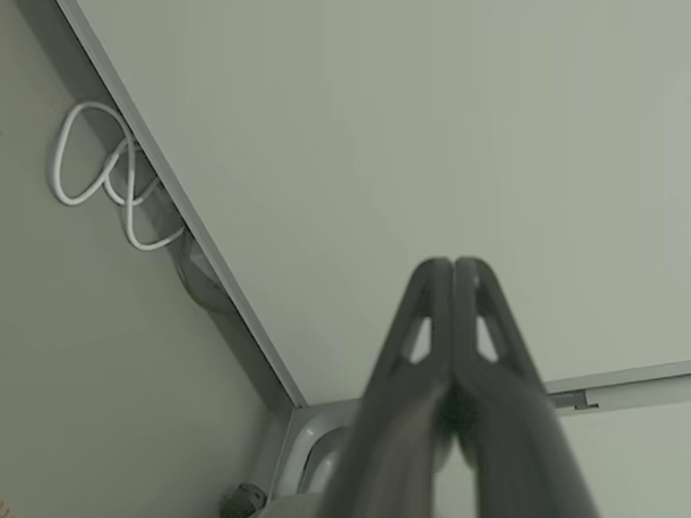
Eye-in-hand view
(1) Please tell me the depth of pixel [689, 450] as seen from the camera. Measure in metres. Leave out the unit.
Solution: 0.887
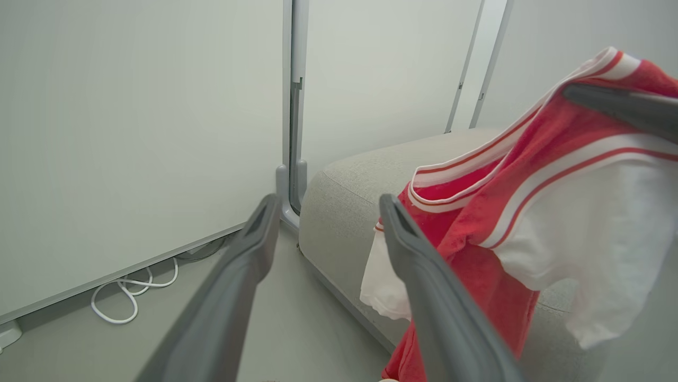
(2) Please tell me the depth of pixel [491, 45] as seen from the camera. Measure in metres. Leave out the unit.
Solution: 1.208
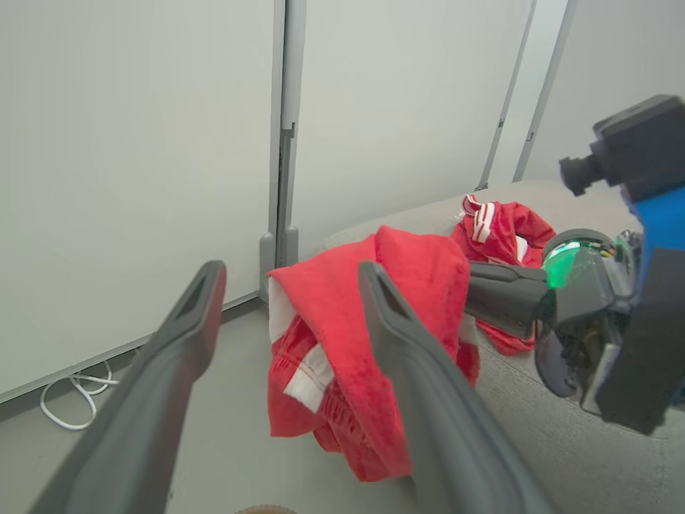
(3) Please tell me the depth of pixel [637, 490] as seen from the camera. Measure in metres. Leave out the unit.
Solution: 0.336
